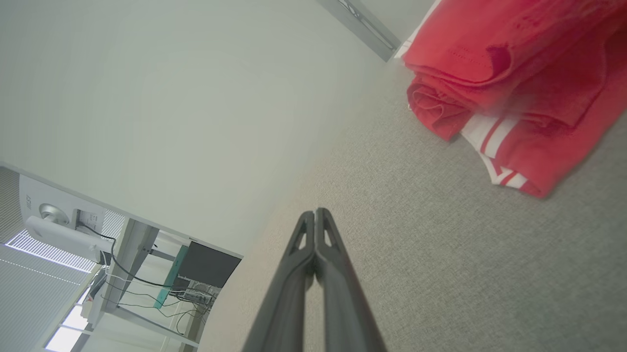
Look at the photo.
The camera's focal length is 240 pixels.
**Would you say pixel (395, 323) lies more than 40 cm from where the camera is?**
no

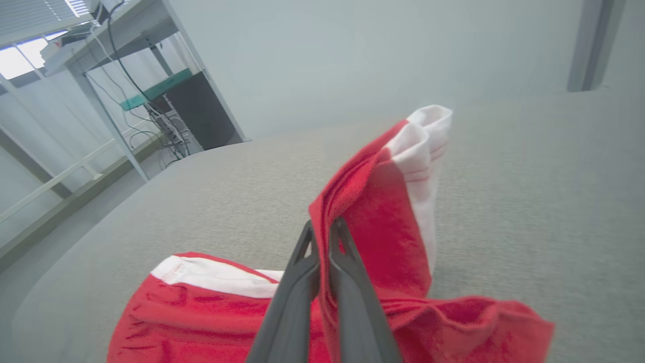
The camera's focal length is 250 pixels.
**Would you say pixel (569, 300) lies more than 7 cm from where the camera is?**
yes

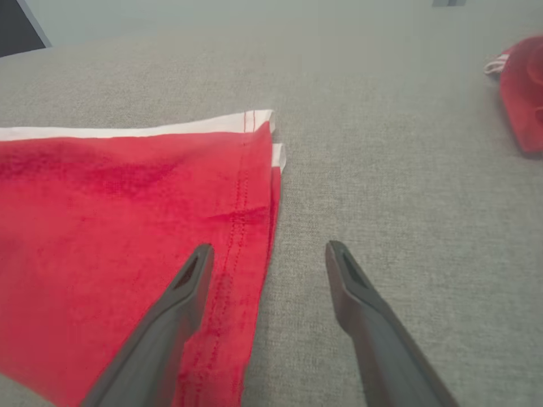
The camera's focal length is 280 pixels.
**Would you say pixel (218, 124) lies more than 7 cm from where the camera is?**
yes

